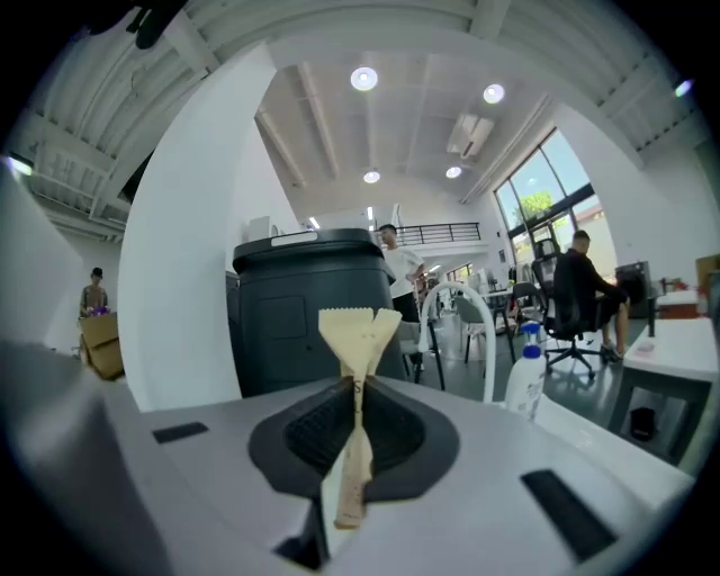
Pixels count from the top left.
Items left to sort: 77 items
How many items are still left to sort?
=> 77 items
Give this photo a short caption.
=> Gripper view of a bright, white-walled workspace
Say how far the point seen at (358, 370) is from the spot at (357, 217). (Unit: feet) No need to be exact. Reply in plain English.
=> Around 20ft, point to point.
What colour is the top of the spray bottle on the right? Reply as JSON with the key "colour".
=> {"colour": "blue"}
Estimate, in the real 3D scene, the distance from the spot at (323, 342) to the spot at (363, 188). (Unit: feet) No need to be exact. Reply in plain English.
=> Roughly 19ft in a straight line.
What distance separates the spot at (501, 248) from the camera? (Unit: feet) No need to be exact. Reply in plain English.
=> Roughly 15ft from the viewpoint.
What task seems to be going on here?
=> The gripper seems to be holding a pale, flat tool with a toothed edge, though what it will be used for isn't clear.
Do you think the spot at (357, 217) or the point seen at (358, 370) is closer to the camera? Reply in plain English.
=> The point seen at (358, 370).
